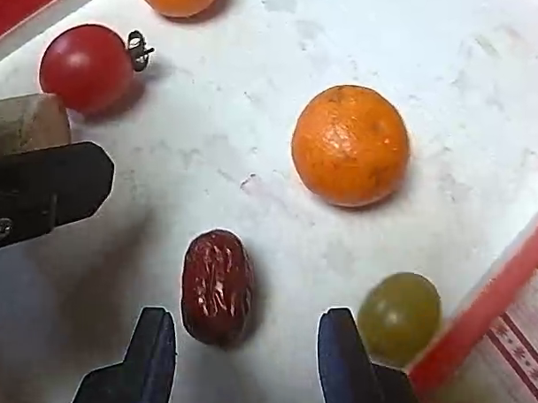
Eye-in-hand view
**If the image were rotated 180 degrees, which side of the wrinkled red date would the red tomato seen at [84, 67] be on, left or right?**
right

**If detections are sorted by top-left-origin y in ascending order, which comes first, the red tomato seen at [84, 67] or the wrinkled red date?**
the red tomato

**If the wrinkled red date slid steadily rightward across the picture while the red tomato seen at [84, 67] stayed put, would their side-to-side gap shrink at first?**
no

